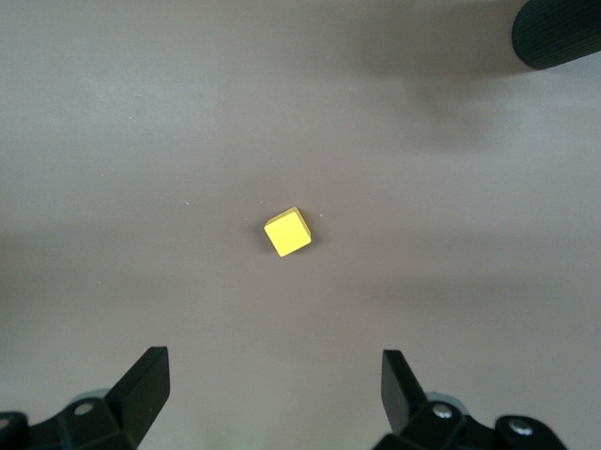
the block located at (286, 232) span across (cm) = 5
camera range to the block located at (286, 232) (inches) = 20
